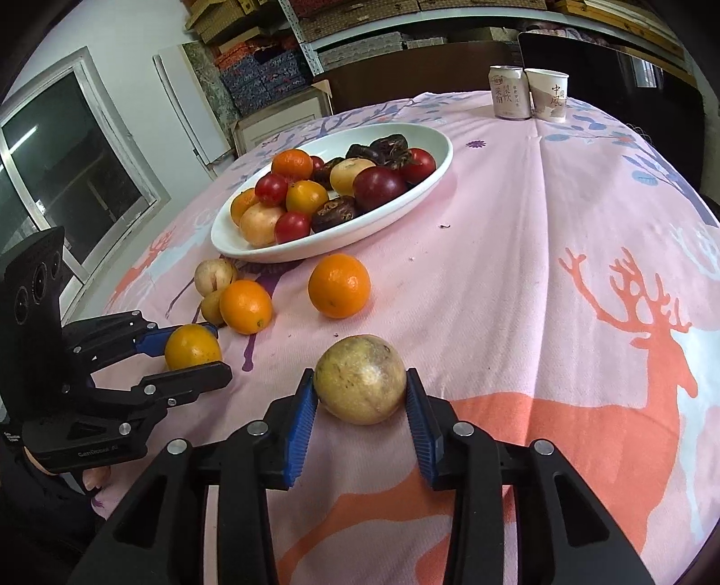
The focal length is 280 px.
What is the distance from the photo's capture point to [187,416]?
0.503 ft

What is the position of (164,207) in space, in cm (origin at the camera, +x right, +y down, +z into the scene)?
(-100.0, -50.7, 108.0)

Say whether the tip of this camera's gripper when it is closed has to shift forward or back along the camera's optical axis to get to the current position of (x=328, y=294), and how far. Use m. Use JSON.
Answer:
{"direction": "forward", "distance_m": 0.023}

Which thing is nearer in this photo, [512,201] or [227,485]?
[227,485]

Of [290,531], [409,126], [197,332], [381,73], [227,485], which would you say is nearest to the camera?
[227,485]

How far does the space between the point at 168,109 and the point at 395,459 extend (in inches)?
67.43

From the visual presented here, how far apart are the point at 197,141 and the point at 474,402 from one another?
1694 mm

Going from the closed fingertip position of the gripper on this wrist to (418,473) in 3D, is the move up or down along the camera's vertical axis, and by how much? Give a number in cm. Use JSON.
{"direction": "down", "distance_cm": 3.1}

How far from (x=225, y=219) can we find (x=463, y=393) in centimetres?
28.9

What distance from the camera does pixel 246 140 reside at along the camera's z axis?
49.56 inches

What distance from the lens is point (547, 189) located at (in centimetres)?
18.0

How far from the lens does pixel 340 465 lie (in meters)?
0.109

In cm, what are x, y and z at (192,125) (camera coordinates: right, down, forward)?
(-92.8, -99.5, 106.1)

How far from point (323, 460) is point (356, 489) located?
0.021 m

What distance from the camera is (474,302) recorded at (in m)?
0.142

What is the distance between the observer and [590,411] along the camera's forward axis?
0.277 feet

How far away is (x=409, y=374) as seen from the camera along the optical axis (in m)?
0.115

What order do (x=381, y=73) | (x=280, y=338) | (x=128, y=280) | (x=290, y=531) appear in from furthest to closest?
(x=381, y=73) > (x=128, y=280) > (x=280, y=338) > (x=290, y=531)

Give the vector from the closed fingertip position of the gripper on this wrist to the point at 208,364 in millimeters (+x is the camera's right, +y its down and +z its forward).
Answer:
(-86, -5, 5)

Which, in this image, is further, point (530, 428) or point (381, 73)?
point (381, 73)

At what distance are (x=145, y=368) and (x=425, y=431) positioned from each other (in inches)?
10.40

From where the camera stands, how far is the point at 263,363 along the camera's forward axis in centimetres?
16.5

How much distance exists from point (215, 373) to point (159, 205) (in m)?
1.459

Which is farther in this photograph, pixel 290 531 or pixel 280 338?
pixel 280 338

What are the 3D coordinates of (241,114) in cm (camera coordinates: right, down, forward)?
(-74.5, -119.0, 129.1)

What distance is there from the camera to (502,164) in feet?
0.742

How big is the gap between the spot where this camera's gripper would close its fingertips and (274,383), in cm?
5.7
